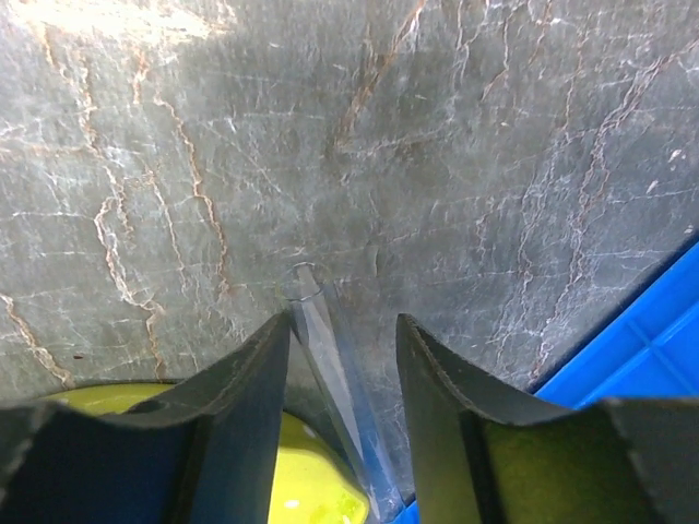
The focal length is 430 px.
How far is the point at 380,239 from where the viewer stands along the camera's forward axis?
0.135 m

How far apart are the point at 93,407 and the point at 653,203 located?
201 mm

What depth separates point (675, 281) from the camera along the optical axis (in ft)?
0.494

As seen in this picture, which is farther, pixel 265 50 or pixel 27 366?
pixel 27 366

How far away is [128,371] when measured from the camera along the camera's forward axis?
15.7cm

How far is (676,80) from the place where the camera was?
0.115 m

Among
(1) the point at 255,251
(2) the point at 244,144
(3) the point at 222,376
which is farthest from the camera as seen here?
(1) the point at 255,251

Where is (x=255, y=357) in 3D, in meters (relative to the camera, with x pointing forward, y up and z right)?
(0.100, -0.022, -0.022)

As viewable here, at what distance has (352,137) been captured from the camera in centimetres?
11.4

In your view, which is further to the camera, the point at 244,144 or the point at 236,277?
the point at 236,277

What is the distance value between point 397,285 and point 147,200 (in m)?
0.082

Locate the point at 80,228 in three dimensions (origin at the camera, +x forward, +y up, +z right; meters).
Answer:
(0.121, 0.010, -0.076)

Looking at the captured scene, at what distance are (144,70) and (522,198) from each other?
0.110 m

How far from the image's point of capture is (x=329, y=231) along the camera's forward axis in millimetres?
131

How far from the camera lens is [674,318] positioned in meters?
0.148

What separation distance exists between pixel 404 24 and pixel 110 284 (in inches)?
4.44

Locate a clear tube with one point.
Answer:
(333, 372)

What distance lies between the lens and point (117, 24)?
0.092 meters
